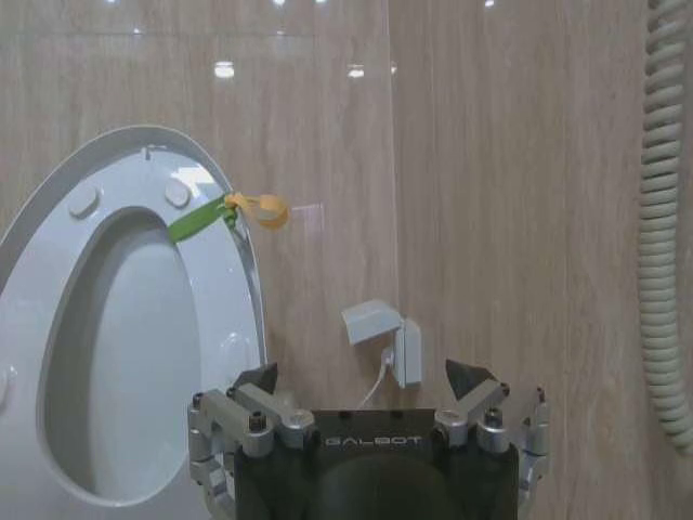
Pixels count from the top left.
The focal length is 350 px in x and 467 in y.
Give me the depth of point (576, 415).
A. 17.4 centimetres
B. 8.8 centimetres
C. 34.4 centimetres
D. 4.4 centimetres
C
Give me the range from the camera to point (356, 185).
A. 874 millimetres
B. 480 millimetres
A
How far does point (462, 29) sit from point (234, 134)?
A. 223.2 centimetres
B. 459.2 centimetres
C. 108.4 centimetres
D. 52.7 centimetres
D
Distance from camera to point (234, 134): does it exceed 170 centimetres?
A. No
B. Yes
A
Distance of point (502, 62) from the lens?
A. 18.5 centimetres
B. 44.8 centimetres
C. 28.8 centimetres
B
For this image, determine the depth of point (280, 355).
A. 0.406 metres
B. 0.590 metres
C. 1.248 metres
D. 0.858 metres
D
